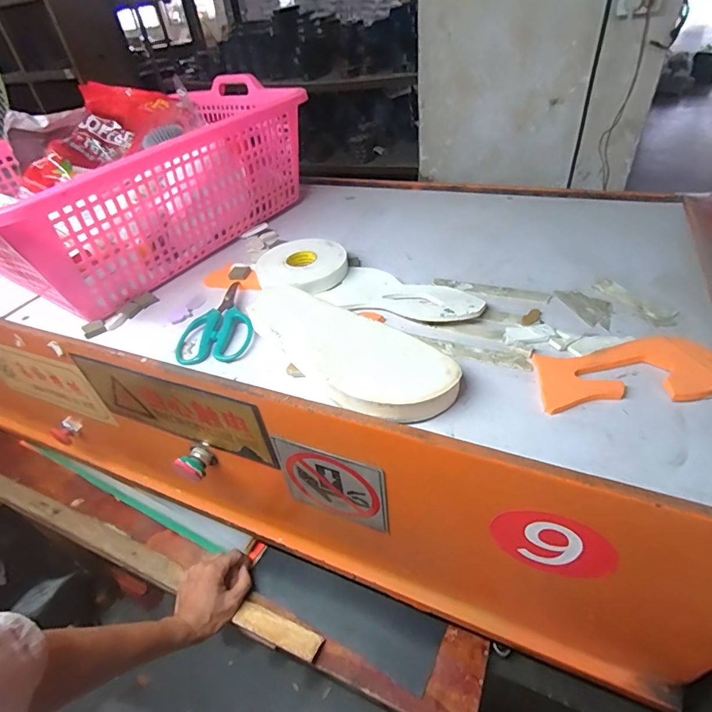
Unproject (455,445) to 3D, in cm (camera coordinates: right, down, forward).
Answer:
(8.0, 7.2, 34.2)

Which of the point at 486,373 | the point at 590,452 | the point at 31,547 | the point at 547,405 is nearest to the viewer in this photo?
the point at 590,452

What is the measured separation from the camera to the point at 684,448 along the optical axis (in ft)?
1.079

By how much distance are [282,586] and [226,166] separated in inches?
24.73

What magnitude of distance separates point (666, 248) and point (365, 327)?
0.400 metres

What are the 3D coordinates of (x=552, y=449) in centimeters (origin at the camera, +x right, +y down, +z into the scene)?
(15.8, 7.5, 34.1)

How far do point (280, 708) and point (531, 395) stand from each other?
4.628 feet

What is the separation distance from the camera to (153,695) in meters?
1.296

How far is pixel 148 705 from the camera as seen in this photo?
1.279 m

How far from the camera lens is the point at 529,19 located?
3.530ft

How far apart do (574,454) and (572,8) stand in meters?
1.187

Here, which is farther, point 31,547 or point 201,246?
point 31,547

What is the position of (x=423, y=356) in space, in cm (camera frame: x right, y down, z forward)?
(6.3, 0.0, 39.7)

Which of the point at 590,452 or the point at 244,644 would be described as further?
the point at 244,644

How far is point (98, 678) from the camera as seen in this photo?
0.462 m

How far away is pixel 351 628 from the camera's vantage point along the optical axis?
596mm

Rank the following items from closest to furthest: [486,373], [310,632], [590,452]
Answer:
[590,452]
[486,373]
[310,632]

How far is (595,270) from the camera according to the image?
51.3cm

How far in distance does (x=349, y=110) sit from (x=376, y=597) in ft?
8.280

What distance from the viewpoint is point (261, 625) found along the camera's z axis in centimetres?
59.1

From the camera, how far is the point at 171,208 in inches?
22.38

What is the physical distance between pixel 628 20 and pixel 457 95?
1.418 feet

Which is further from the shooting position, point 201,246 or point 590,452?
point 201,246
